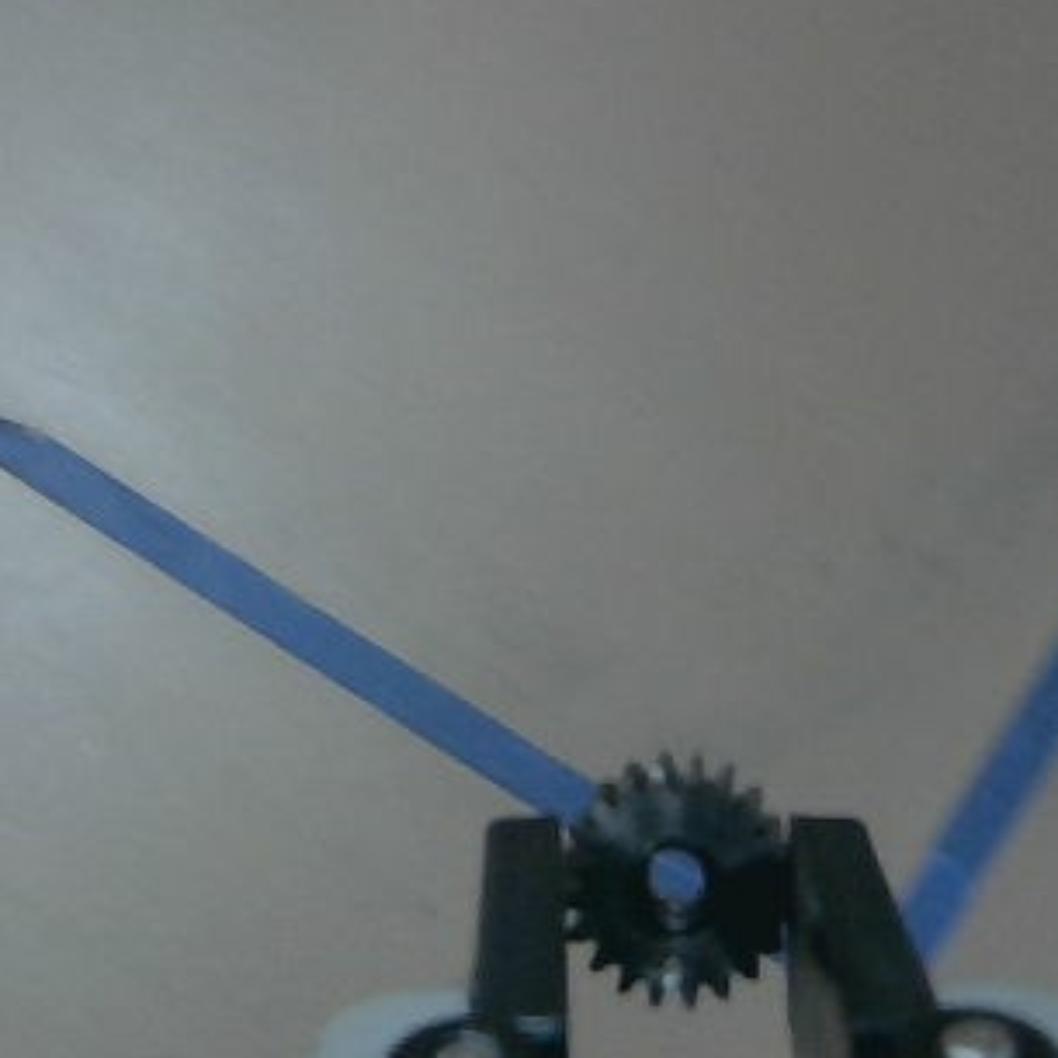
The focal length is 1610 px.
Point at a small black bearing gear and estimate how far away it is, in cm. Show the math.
Position in the image: (674, 858)
Edge pixels: (678, 768), (678, 993)
Apparent span = 993 - 768 = 225 px
True span ~ 2.1 cm
Depth = focal length * true span / apparent span = 1610 * 2.1 / 225 = 15.0 cm
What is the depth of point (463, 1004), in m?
0.122
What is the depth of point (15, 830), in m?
0.301
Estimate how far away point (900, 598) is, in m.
0.274
